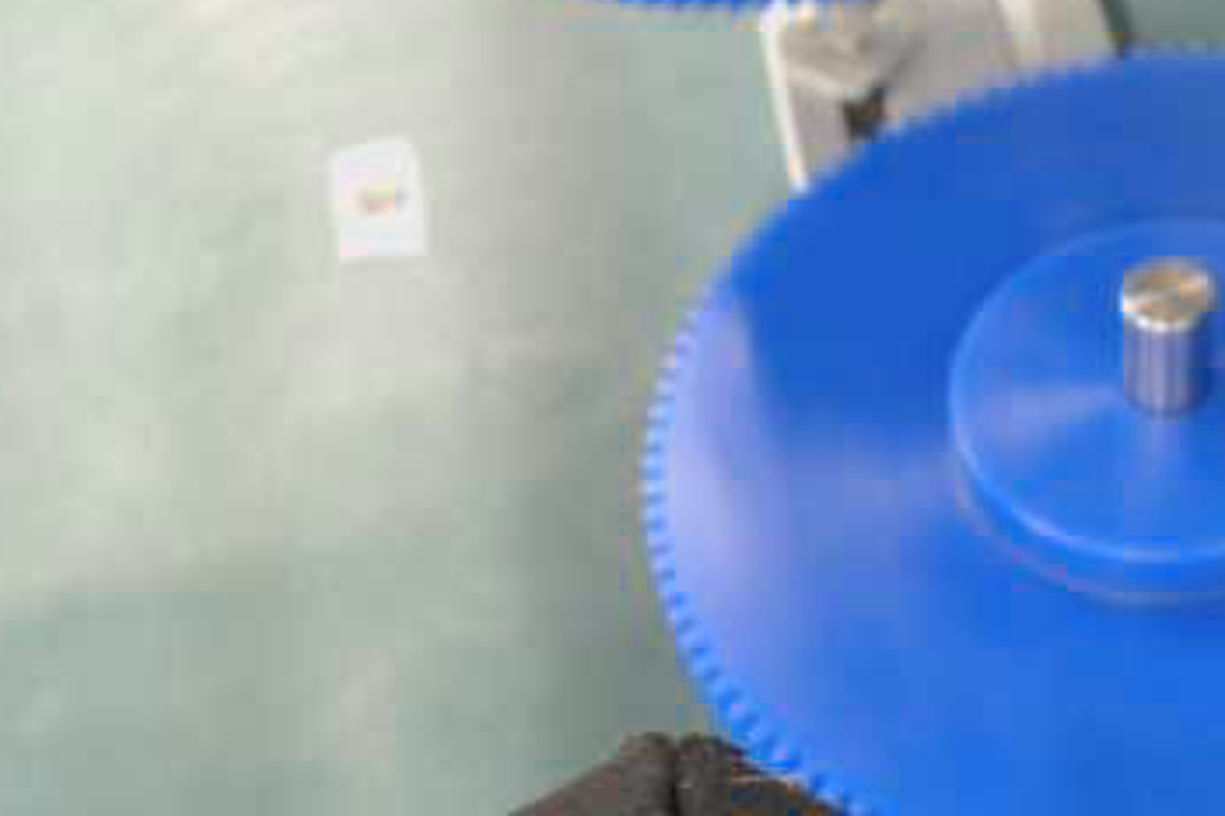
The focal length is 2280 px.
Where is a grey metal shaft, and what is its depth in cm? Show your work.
Location: (1170, 299)
Edges: (1169, 260), (1169, 411)
Apparent size = 411 − 260 = 151 px
Actual size ≈ 2.1 cm
Distance from the camera = focal length × actual size / apparent size = 2280 × 2.1 / 151 = 31.7 cm
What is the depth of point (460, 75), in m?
0.452
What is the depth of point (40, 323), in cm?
44.4
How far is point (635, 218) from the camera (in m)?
0.426
